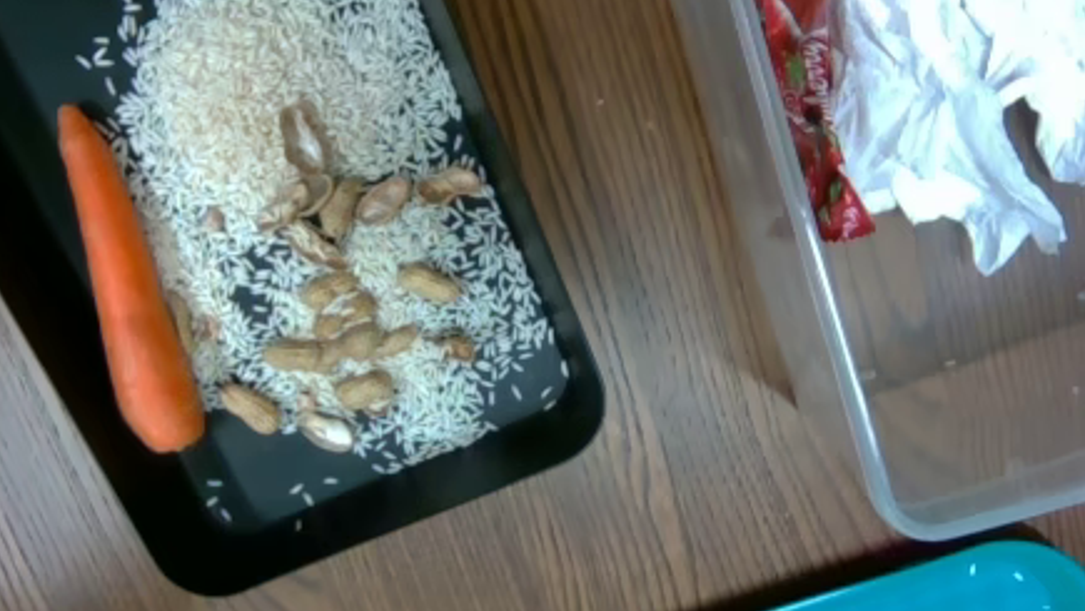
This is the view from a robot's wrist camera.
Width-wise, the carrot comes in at 2.2 centimetres.
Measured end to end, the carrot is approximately 13.5 centimetres.
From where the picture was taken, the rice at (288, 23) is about 29.7 centimetres away.
